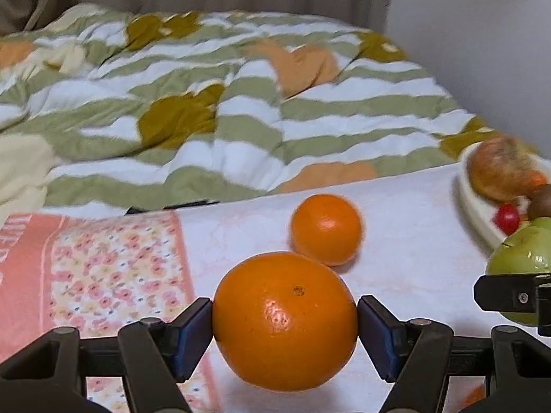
Q1. In pixel coordinates where y counts downward from the top row, which of the green apple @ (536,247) or the small orange @ (283,316) has the larger y value?
A1. the small orange

Q2. Suppose the green apple and a cup placed at the exact middle of the image trade positions. Which way does the green apple travel, right or left?
A2. left

Q3. Pulling a blind down over this picture from the top, which disappears first: the green apple or the small orange @ (283,316)?
A3. the green apple

Q4. A guess about which side of the green apple the small orange @ (283,316) is on turned out correct. Which side was guessed, right or left?
A4. left

